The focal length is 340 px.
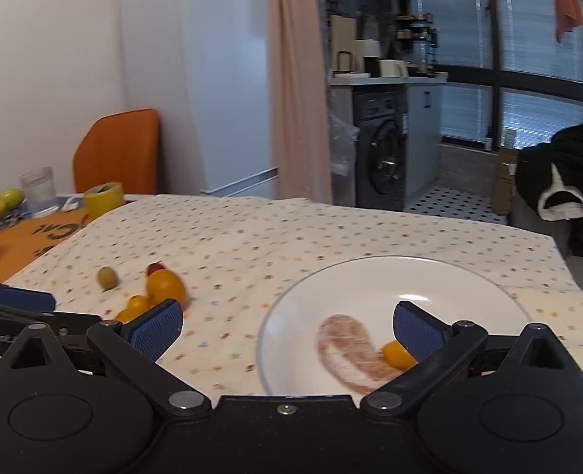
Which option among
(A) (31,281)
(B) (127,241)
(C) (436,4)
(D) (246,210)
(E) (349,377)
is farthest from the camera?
(C) (436,4)

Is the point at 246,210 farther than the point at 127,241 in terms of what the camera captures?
Yes

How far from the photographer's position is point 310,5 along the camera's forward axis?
107.6 cm

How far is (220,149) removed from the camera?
1.08 meters

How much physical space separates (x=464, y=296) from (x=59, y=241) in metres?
0.59

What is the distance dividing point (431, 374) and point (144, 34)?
1349 millimetres

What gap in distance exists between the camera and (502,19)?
1761mm

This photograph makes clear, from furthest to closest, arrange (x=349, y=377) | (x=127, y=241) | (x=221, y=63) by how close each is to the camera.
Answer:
(x=221, y=63) > (x=127, y=241) > (x=349, y=377)

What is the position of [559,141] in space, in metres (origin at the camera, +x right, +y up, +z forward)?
(0.886, 0.301, 0.813)

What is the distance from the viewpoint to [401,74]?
1772mm

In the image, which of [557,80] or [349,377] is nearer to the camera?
[349,377]

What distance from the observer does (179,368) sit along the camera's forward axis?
9.76 inches

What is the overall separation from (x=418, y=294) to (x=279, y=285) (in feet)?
0.46

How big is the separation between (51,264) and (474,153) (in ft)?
8.87

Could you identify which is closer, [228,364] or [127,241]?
[228,364]

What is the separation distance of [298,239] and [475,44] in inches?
103.38

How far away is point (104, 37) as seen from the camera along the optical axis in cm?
108.0

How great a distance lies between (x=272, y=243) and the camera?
42.7 cm

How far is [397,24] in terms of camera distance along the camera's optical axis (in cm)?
227.5

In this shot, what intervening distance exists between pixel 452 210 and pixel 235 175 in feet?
5.51

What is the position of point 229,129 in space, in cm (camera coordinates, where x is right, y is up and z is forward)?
(-21.0, 35.9, 108.0)

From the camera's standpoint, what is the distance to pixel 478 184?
2.37m

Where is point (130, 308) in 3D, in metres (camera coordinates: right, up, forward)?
(-0.152, -0.069, 0.289)
